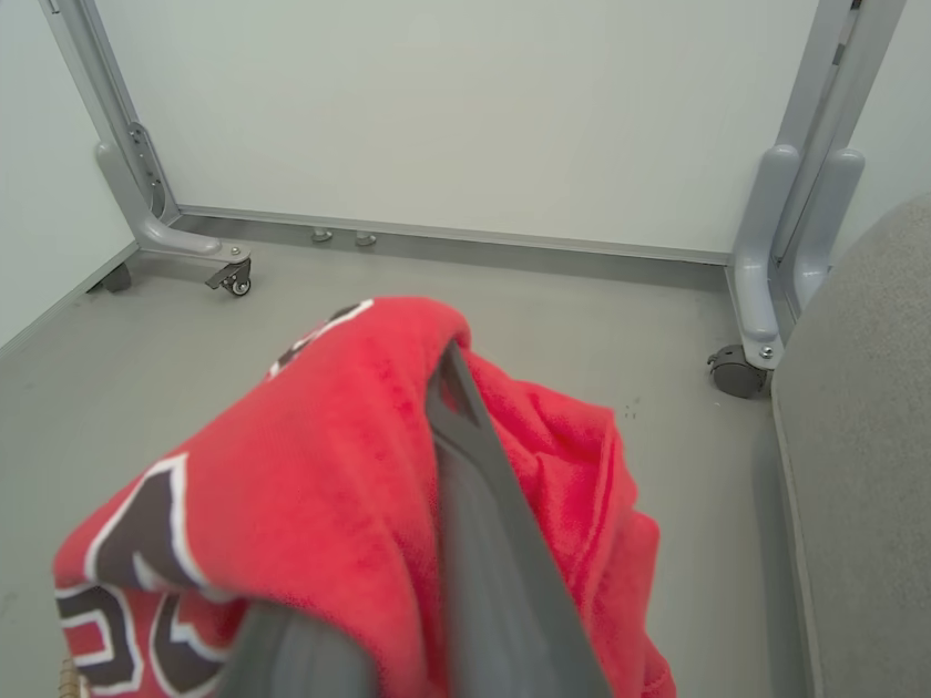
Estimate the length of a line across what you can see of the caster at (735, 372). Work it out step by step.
Real size ≈ 6.4 cm
Opposite edges: (716, 353), (757, 395)
Size in pixels = √((757 − 716)² + (395 − 353)²) = 59 px
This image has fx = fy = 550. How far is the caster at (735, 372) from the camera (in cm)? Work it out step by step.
Distance = focal length × real size / size in pixels = 550 × 6.4 / 59 = 59.7 cm
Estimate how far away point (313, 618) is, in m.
0.057
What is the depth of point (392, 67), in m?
0.725
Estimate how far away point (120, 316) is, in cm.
90.7
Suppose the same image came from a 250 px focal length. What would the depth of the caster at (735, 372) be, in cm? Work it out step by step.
Distance = focal length × real size / size in pixels = 250 × 6.4 / 59 = 27.1 cm
